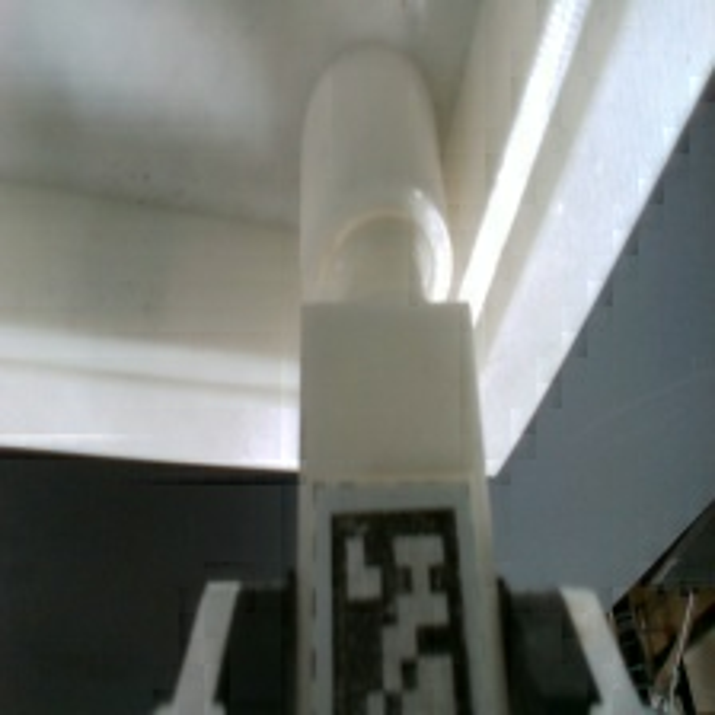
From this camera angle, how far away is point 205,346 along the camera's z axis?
11.6cm

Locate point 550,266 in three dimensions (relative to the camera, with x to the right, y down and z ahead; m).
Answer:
(0.040, -0.010, 0.109)

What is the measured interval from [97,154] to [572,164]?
105 mm

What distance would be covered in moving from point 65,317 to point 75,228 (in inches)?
0.60

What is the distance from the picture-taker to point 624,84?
0.088 metres

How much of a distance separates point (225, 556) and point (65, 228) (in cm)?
13.1

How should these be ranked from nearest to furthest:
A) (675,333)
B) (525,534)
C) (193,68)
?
(193,68)
(675,333)
(525,534)

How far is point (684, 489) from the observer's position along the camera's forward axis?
233 millimetres

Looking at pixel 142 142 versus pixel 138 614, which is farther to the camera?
pixel 138 614

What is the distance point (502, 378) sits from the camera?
0.127m

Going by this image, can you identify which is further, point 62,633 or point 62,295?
point 62,633

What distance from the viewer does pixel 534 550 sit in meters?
0.252

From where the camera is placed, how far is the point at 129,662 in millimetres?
283

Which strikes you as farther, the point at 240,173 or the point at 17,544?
the point at 17,544

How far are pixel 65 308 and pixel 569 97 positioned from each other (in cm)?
10.6

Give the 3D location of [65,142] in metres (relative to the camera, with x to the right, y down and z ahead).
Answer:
(-0.068, -0.027, 0.116)

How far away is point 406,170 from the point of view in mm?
94

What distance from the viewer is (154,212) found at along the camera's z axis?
0.414 ft

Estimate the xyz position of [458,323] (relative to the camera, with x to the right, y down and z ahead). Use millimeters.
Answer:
(15, -2, 80)

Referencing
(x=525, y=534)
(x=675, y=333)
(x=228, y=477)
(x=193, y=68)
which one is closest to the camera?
(x=193, y=68)

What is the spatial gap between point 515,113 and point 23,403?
0.375 feet

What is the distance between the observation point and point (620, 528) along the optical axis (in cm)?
24.7
